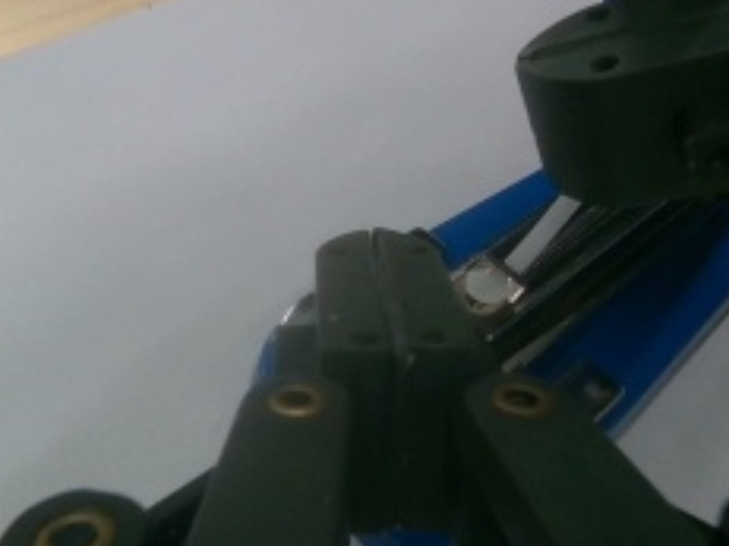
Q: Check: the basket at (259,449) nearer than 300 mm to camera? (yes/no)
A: I'd need a view that shows the basket, and this one doesn't.
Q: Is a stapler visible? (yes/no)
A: yes
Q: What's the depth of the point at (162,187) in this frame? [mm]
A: 175 mm
